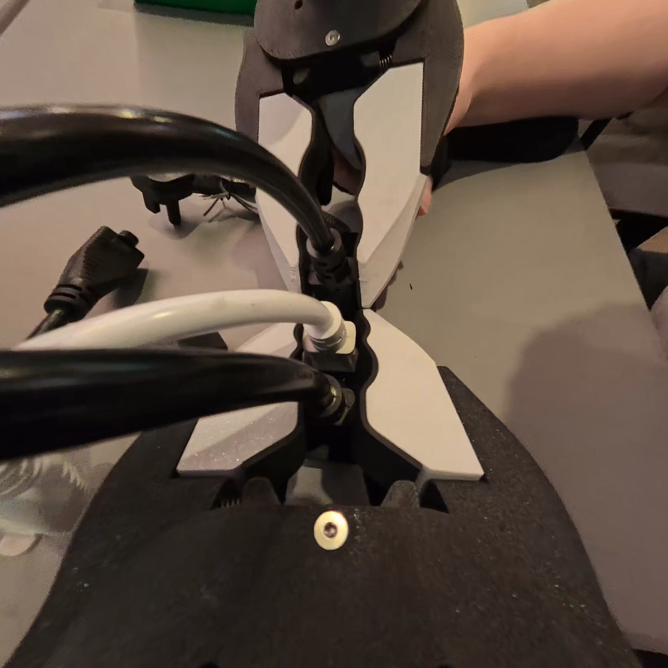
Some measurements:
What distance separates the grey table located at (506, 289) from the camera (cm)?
20 cm.

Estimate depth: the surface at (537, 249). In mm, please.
211 mm.

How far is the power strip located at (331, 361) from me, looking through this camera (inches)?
4 in.

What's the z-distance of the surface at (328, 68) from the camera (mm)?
121 mm.

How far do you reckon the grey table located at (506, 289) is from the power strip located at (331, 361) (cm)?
16 cm.

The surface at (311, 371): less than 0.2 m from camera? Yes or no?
Yes.

